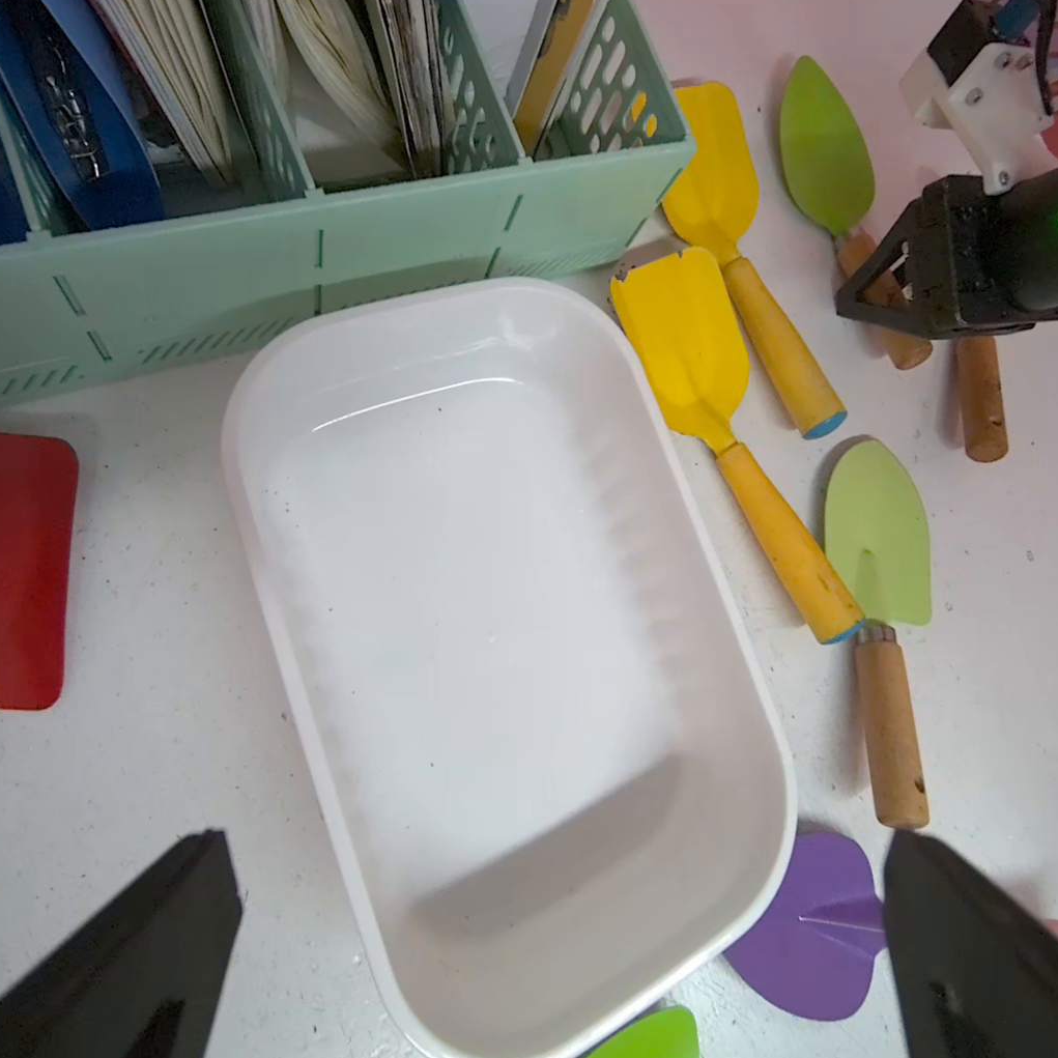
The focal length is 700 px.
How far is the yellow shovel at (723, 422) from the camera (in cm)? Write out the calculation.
Physical size ~ 18.9 cm
Endpoints: (656, 261), (805, 620)
Size in pixels = sqrt((805 - 656)**2 + (620 - 261)**2) = 389 px
Distance from the camera = focal length * physical size / size in pixels = 700 * 18.9 / 389 = 34.0 cm
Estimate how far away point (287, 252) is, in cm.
25.1
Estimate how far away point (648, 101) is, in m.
0.316
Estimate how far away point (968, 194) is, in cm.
33.0
